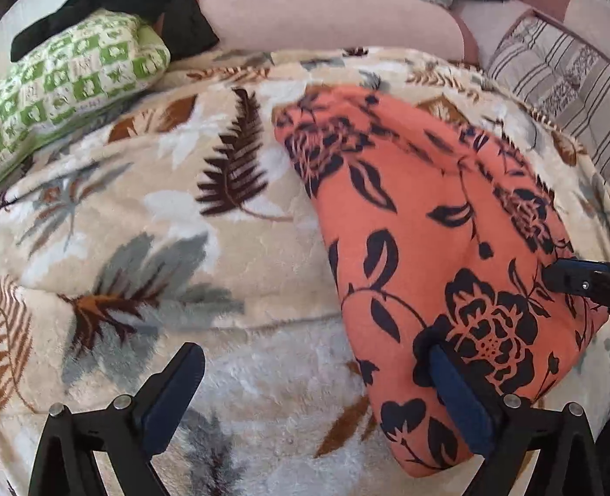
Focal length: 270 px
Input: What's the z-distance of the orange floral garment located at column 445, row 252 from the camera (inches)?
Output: 4.7 inches
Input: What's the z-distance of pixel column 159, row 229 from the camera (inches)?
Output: 7.3 inches
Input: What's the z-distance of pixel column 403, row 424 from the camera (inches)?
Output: 3.6 inches
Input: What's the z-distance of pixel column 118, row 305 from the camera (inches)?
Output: 5.4 inches
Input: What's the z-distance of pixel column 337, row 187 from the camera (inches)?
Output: 5.6 inches
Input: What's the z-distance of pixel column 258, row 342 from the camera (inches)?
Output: 5.5 inches
